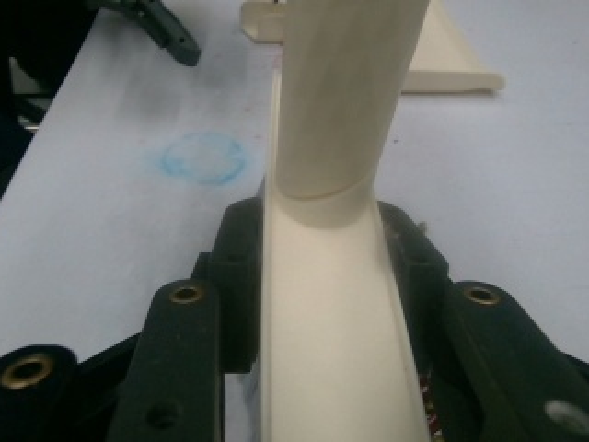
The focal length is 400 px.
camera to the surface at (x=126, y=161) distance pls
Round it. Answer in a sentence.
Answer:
The z-distance from the camera to the surface at (x=126, y=161) is 23 centimeters.
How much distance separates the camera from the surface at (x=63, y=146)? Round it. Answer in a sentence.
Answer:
The image puts the surface at (x=63, y=146) at a depth of 23 centimeters.
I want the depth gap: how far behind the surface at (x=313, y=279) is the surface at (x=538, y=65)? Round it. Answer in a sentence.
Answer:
The surface at (x=538, y=65) is farther from the camera than the surface at (x=313, y=279) by 24 centimeters.
